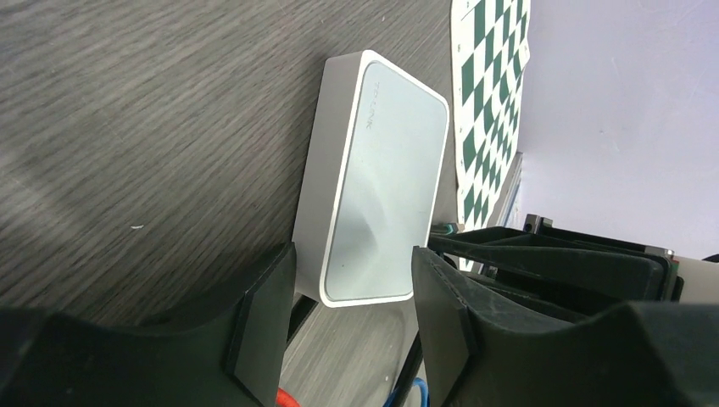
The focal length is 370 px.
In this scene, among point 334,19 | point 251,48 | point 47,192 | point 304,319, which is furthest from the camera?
point 304,319

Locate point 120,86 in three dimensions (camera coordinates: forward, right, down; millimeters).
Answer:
(89, -59, -29)

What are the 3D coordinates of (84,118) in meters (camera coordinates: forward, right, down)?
(0.084, -0.064, -0.020)

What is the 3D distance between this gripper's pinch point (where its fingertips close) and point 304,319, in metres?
0.051

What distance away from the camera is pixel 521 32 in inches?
20.25

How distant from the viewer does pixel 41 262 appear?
82 mm

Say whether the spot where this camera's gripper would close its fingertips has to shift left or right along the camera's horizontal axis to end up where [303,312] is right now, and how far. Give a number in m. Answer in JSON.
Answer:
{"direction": "left", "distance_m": 0.024}

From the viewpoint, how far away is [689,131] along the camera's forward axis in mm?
580

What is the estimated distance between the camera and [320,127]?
0.152 m

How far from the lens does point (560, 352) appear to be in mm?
45

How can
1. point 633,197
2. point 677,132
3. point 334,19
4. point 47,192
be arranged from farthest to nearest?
point 633,197 → point 677,132 → point 334,19 → point 47,192

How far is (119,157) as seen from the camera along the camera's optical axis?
9.2cm

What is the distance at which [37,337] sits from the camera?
0.107 feet

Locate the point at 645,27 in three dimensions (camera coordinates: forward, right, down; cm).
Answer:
(51.1, 40.3, -24.9)

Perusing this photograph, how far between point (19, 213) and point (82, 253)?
1.6 centimetres

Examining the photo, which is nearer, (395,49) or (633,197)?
(395,49)

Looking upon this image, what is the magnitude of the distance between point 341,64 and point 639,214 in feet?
2.687

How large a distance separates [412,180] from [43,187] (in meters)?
0.134

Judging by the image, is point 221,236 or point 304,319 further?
point 304,319

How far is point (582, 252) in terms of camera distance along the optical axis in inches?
7.60

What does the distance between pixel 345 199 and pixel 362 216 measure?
0.041 feet

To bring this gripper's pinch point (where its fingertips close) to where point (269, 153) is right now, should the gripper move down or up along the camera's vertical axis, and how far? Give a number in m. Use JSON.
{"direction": "up", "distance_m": 0.037}

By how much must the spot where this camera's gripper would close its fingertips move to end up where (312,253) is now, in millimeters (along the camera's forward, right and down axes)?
(-5, -15, 1)

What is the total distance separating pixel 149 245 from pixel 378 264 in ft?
0.301

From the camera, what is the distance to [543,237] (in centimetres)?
22.9

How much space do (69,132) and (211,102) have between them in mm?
39

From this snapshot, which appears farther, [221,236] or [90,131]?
[221,236]
